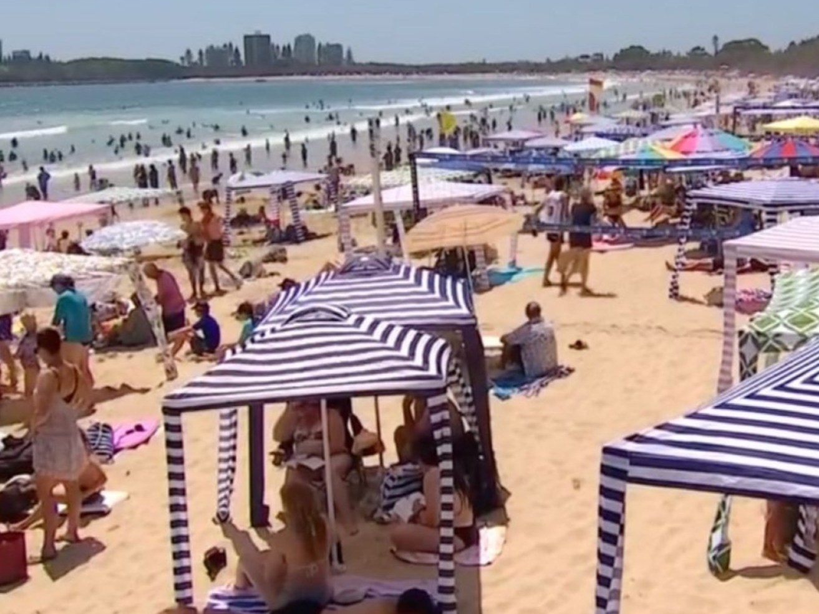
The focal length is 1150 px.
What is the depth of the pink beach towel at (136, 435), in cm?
901.6
